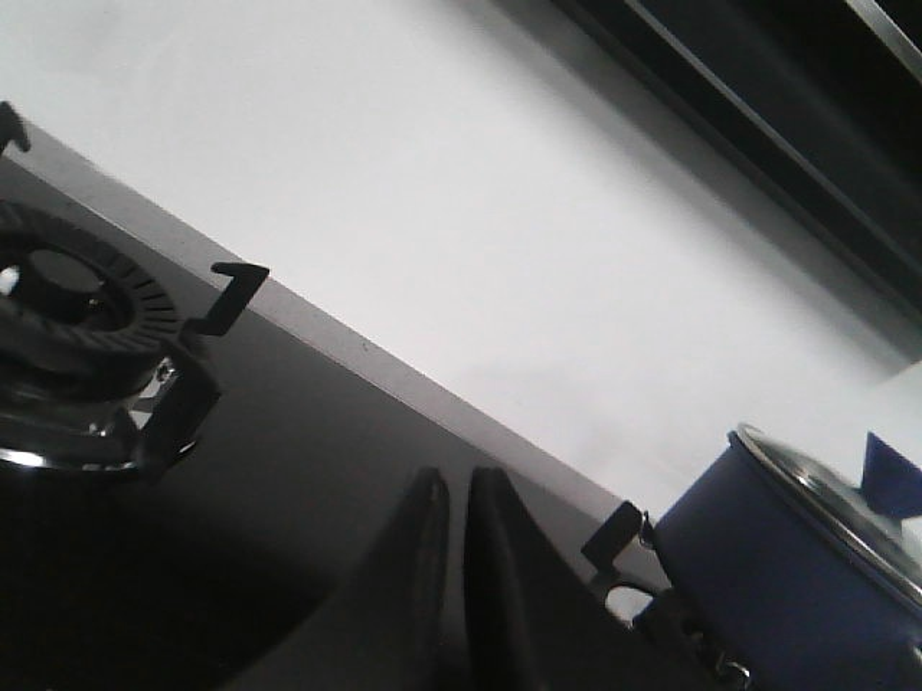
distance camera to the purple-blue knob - 40.2 cm
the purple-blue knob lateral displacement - right by 24.5 cm
